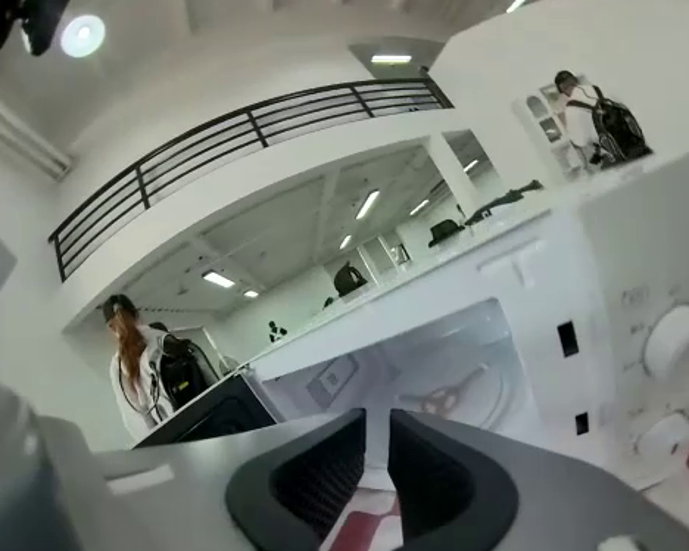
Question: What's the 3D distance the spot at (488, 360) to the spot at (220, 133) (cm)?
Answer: 347.5 centimetres

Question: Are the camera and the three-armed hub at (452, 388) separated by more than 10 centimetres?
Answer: Yes

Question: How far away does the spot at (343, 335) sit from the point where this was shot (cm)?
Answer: 16.6 centimetres

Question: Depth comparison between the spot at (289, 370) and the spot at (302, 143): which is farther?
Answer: The spot at (302, 143)

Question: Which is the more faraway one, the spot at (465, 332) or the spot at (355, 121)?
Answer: The spot at (355, 121)

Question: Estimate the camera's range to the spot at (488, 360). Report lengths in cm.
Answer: 29.9 centimetres

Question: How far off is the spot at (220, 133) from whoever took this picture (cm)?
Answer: 252.5 centimetres

